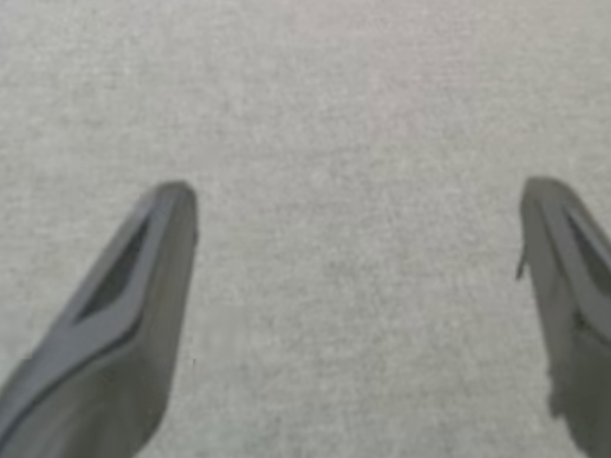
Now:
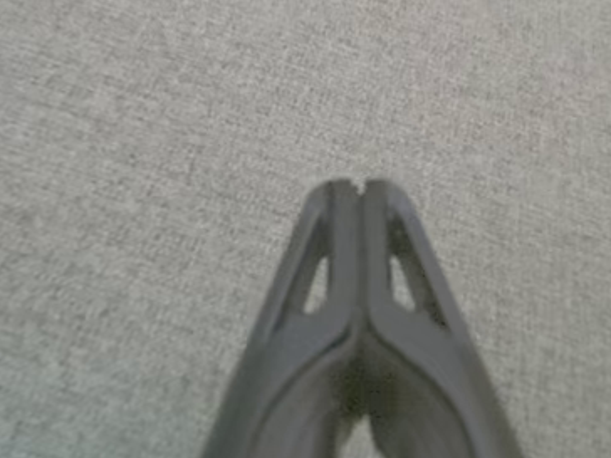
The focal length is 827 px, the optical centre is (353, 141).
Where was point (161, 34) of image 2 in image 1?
out of view
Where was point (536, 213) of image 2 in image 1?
out of view
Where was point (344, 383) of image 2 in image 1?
on the gripper
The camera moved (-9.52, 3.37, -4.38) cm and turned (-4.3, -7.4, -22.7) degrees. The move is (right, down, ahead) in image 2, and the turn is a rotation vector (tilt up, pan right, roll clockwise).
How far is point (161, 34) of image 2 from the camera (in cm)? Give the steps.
In image 1: out of view, so can't triangulate
Depth: about 18.3 cm
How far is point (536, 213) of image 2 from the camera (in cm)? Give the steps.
In image 1: out of view, so can't triangulate
Depth: about 17.8 cm
